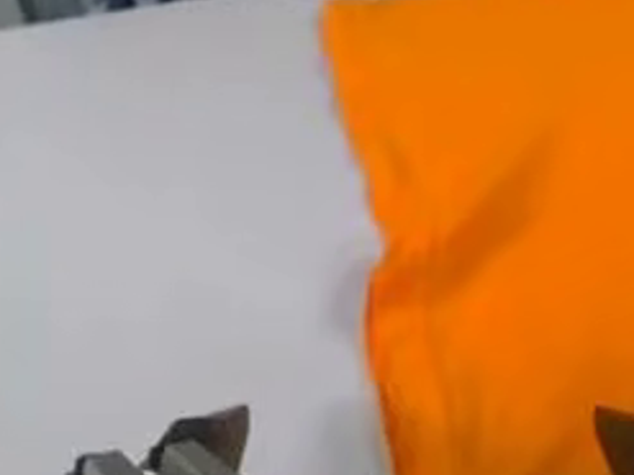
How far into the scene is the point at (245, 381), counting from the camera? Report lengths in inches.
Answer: 12.0 inches
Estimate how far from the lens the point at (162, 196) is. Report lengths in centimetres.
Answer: 41.6 centimetres
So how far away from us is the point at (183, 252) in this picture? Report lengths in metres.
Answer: 0.375 metres
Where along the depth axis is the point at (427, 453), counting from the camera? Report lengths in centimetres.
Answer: 26.2 centimetres
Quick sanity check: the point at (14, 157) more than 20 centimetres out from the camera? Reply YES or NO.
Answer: YES
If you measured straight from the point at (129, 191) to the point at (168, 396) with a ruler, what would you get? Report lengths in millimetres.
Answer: 150 millimetres
